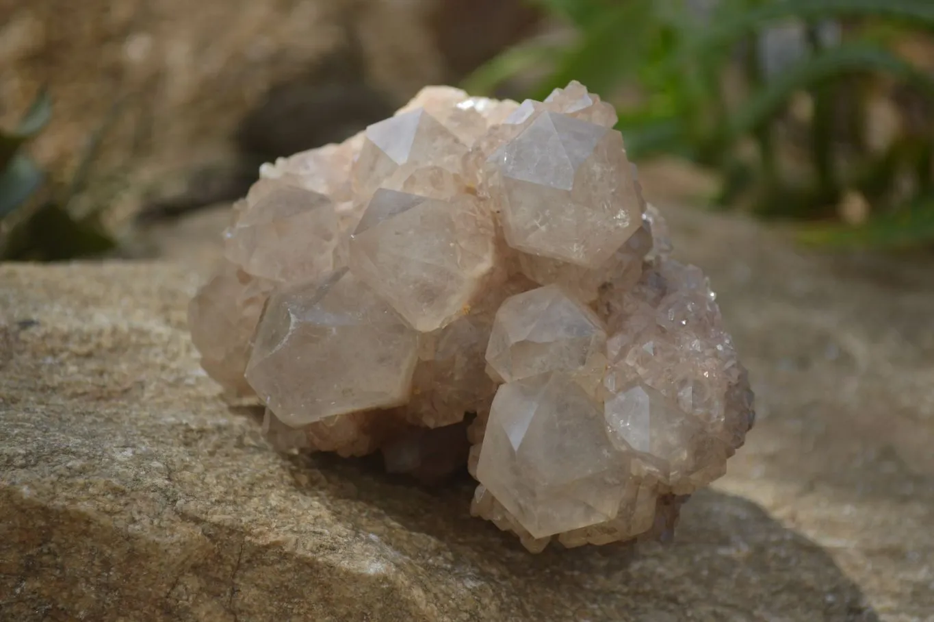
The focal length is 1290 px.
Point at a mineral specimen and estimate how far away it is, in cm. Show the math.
Pixel: (484, 316)
Edges: (237, 213), (745, 429)
Size in pixels = √((745 - 237)² + (429 - 213)²) = 552 px
Real size ≈ 11.0 cm
Distance from the camera = focal length × real size / size in pixels = 1290 × 11.0 / 552 = 25.7 cm
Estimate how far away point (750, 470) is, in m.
0.340
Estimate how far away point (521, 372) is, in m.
0.250
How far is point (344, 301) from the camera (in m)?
0.258
